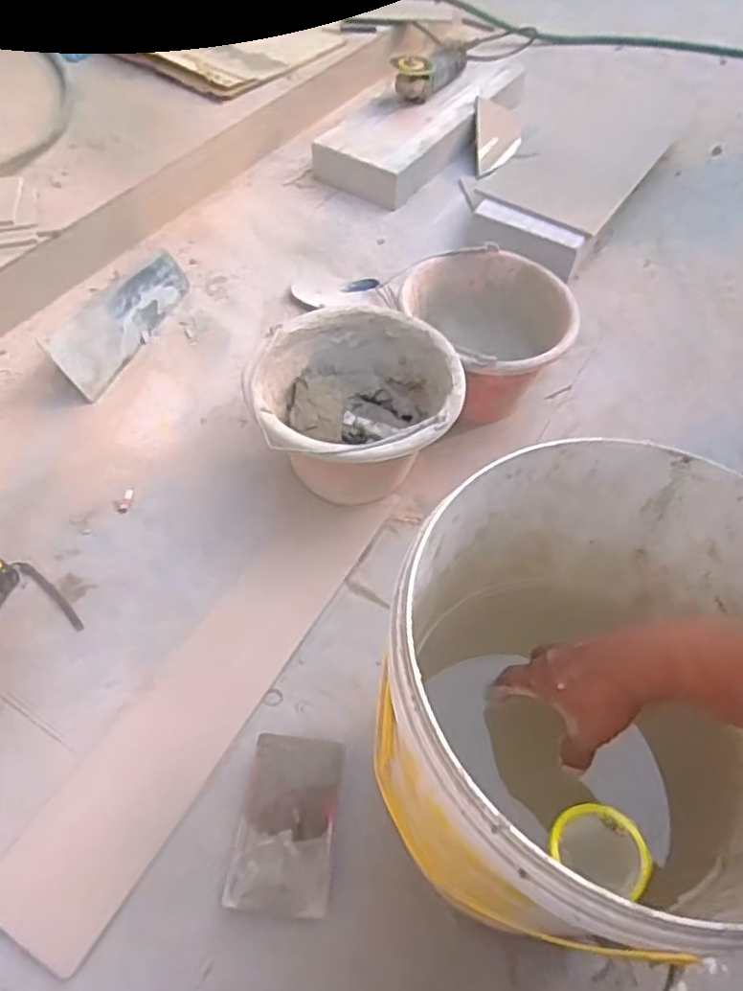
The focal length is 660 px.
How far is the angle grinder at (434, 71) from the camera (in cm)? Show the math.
Edges: (394, 79), (467, 63)
Physical size ≈ 15.0 cm
Size in the image = √((467 − 394)² + (79 − 63)²) = 75 px
Depth = focal length × physical size / size in the image = 660 × 15.0 / 75 = 132.0 cm
